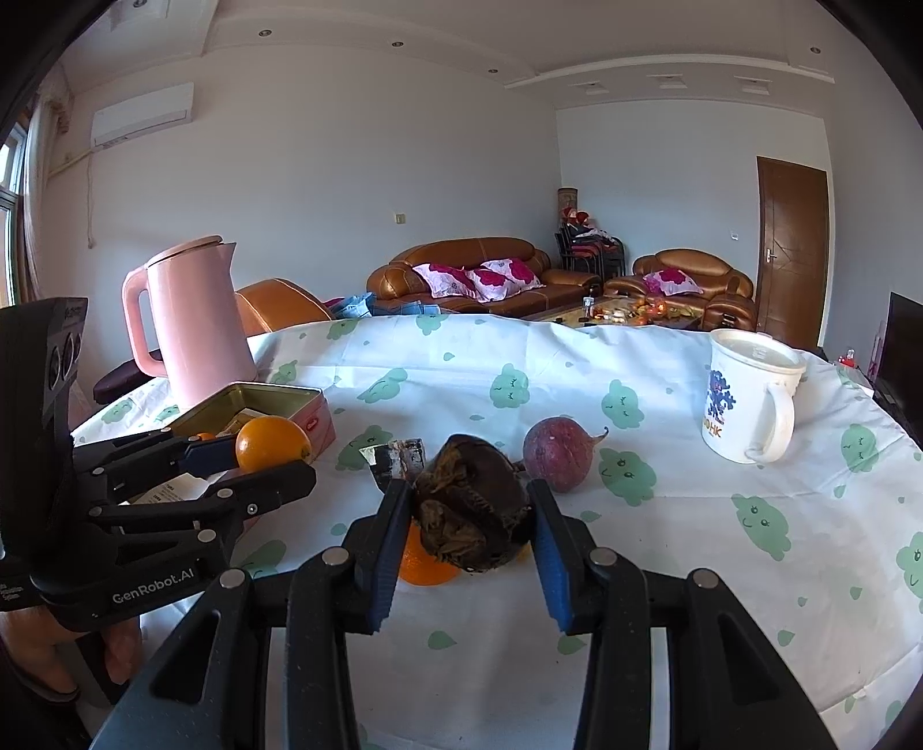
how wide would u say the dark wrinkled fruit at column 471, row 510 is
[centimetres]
I'd say 4.0 cm.
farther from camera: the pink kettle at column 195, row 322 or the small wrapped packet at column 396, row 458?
The pink kettle, it's more distant.
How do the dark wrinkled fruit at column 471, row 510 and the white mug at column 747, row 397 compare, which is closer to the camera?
The dark wrinkled fruit is the nearer one.
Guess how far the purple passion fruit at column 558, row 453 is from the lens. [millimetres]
Its depth is about 219 mm.
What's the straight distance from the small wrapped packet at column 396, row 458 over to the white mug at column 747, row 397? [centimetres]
Best guess: 27.1 cm.
